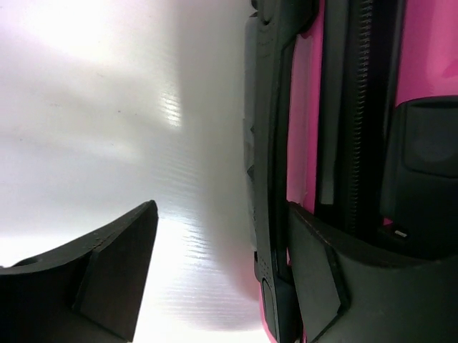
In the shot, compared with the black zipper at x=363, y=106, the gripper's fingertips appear lower.
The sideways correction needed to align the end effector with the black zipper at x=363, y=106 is 0.056 m to the right.
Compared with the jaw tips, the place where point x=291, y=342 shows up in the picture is lower.
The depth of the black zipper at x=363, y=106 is 0.104 m.
